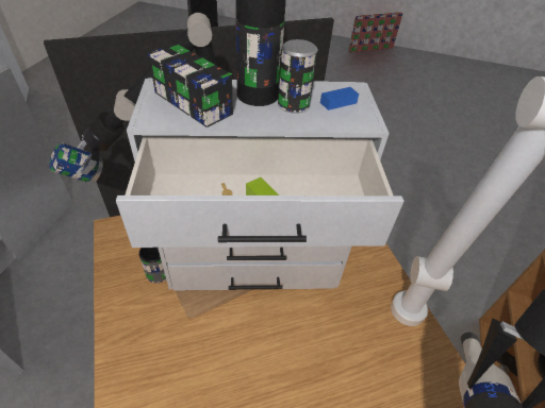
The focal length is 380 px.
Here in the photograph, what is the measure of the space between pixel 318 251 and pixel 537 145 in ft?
1.726

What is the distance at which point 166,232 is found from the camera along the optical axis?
0.650 m

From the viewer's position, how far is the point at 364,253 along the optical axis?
3.995 feet

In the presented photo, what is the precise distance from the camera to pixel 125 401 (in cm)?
88.3

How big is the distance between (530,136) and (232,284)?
73.7cm

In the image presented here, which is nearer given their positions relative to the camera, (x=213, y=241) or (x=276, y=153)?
(x=213, y=241)

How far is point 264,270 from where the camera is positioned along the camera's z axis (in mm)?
1022

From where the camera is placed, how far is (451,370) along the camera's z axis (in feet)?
3.203

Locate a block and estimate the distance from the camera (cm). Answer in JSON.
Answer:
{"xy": [339, 98], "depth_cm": 76.6}

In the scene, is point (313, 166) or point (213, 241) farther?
point (313, 166)

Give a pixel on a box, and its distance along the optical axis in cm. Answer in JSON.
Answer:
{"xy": [192, 84], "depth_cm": 67.1}

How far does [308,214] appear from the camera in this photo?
634 mm

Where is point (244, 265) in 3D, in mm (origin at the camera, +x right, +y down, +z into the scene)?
(-74, 160, 1001)

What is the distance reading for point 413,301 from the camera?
1003mm

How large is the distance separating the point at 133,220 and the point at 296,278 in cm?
55.5

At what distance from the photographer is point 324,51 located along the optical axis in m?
1.397

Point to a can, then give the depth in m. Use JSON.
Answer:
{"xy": [296, 75], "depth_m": 0.699}

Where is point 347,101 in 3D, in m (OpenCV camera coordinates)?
(0.153, -0.209, 0.781)

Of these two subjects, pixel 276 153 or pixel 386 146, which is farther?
pixel 386 146

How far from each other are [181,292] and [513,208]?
2141 mm
